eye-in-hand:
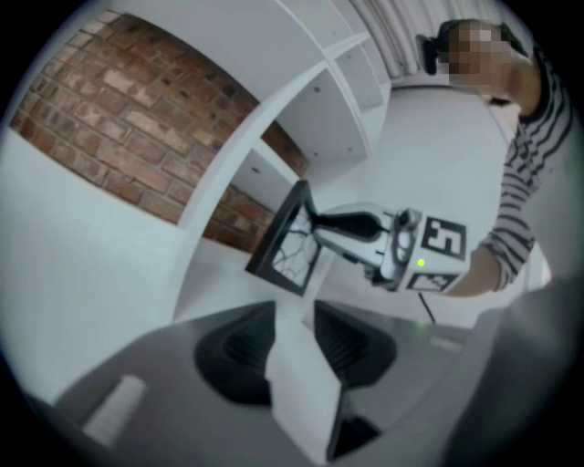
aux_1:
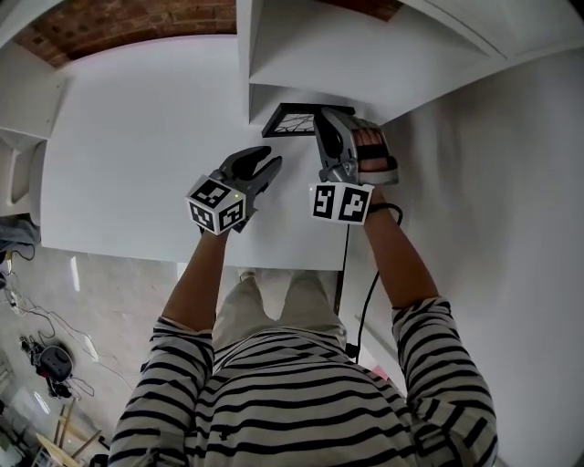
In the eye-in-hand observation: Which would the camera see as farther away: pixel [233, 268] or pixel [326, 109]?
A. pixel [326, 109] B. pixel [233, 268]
B

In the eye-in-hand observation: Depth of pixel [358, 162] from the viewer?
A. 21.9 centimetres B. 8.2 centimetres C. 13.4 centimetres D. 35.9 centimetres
D

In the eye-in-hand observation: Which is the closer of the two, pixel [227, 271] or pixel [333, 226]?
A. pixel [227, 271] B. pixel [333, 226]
B

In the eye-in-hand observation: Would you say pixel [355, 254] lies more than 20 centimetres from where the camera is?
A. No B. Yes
A

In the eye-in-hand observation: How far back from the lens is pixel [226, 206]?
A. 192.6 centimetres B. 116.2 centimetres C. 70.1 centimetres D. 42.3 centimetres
D

